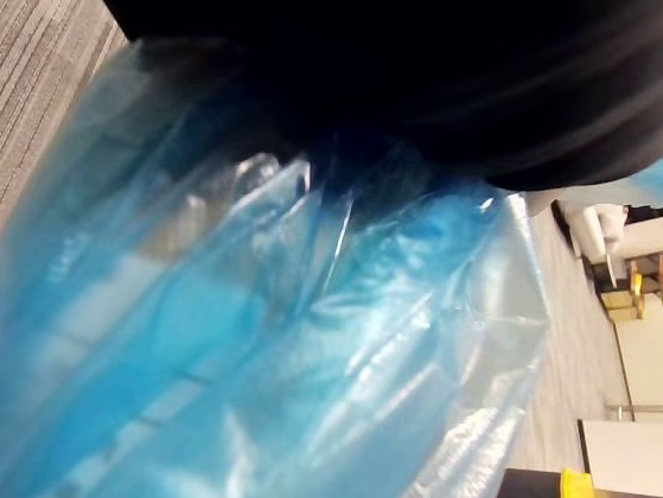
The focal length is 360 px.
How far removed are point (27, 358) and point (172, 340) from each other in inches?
1.30

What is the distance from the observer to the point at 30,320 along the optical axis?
0.100 metres

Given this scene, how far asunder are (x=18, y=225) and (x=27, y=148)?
607mm

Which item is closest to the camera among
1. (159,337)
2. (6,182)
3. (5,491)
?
(5,491)

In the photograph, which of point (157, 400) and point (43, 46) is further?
point (43, 46)

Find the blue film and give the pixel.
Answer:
[263, 342]

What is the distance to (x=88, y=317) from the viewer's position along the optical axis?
10.3 centimetres

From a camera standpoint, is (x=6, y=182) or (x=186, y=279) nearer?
(x=186, y=279)

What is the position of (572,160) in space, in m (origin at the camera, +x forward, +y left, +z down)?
(0.070, -0.049, -0.018)

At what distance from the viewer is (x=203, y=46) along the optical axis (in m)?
0.091

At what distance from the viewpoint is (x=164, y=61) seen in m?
0.105

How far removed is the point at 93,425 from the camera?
94 mm

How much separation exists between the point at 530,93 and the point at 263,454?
0.111 metres

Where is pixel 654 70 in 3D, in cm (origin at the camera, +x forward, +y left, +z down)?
(6.1, -5.9, -3.3)

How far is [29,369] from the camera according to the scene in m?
0.095

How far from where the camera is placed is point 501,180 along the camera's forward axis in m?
0.075

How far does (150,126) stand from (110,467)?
9.2 cm

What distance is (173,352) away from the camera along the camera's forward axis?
10.8 cm
